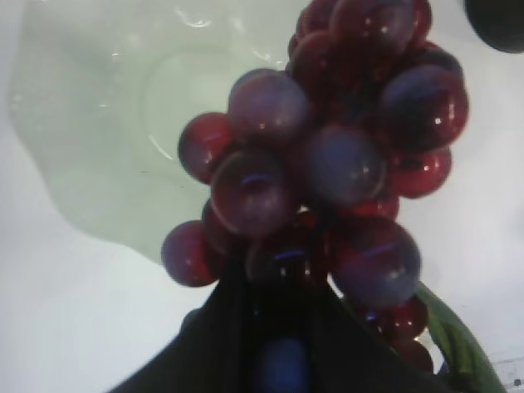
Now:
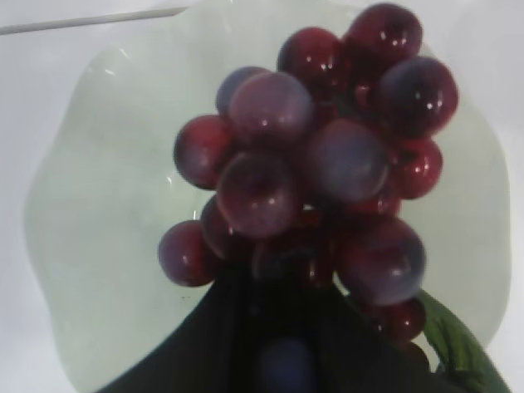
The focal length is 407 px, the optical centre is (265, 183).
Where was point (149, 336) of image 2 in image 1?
[127, 203]
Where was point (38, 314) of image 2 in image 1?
[42, 195]
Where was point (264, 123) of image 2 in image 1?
moved
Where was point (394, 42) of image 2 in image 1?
moved
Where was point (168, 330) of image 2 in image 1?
[141, 196]
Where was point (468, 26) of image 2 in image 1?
out of view
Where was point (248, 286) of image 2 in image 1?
on the gripper
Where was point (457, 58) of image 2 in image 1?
out of view
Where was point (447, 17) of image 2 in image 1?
out of view
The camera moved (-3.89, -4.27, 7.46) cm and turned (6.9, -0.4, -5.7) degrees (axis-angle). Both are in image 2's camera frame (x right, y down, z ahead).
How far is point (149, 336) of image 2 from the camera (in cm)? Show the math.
Same point in image 1: (127, 203)
Lens distortion: small
With the camera's turn undone = (127, 203) rotated by (-6.9, 0.4, 5.7) degrees = (125, 239)
Disparity in y = 239 - 336 = -97 px
Pixels from centre = 239 - 183 = 56 px
Depth = (focal length × move down - pixels from centre × move ahead) / disparity = (407 × (-4.27) - 56 × 7.46) / (-97) = (-1737.89 - 417.76) / (-97) = -2155.65 / (-97) = 22.2 cm
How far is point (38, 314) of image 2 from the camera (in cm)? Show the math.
Same point in image 1: (42, 195)
Lens distortion: small
With the camera's turn undone = (42, 195) rotated by (-6.9, 0.4, 5.7) degrees = (41, 222)
Disparity in y = 222 - 314 = -92 px
Pixels from centre = 222 - 183 = 39 px
Depth = (focal length × move down - pixels from centre × move ahead) / disparity = (407 × (-4.27) - 39 × 7.46) / (-92) = (-1737.89 - 290.94) / (-92) = -2028.83 / (-92) = 22.1 cm
